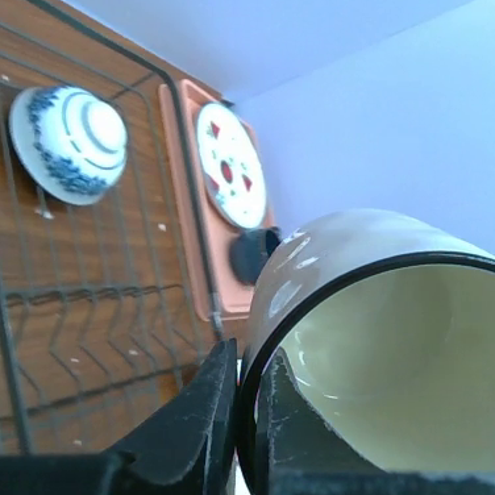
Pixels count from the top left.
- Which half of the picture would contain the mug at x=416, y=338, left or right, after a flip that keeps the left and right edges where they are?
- right
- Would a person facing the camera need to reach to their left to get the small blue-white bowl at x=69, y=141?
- no
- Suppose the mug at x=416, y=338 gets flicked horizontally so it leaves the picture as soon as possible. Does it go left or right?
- right
